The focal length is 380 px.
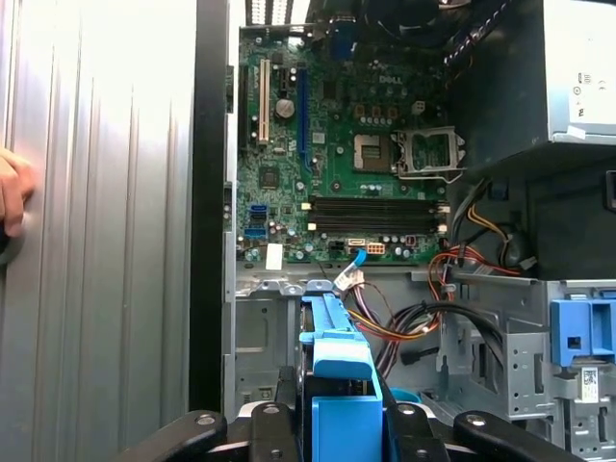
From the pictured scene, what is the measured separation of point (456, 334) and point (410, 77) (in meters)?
0.279

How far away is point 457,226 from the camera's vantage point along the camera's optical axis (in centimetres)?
41.2

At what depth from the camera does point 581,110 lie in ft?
0.952

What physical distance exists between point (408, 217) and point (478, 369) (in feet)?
0.618

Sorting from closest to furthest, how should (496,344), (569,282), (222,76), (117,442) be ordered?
1. (222,76)
2. (569,282)
3. (496,344)
4. (117,442)

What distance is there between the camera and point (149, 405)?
386mm

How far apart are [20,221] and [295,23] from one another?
33.2 cm

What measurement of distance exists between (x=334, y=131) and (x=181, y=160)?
0.165m

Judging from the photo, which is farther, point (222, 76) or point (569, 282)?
point (569, 282)

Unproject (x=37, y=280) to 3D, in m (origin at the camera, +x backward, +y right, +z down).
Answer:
(-0.376, -0.270, 0.044)

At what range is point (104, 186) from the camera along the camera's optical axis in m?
0.389

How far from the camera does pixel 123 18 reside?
399mm

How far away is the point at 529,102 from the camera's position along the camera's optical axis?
305 millimetres

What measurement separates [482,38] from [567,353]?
0.966 ft

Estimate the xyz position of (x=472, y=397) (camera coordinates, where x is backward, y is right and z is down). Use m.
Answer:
(-0.371, 0.161, 0.158)

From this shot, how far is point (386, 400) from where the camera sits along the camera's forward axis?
0.124 metres

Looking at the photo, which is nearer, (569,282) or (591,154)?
(569,282)

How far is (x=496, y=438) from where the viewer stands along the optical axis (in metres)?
0.098

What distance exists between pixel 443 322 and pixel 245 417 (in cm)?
30.0

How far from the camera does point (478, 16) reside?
354 millimetres

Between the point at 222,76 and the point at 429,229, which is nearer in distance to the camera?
the point at 222,76

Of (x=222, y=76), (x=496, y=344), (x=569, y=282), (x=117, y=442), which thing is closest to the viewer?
(x=222, y=76)

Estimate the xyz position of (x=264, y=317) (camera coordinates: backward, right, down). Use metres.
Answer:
(-0.403, -0.046, 0.086)
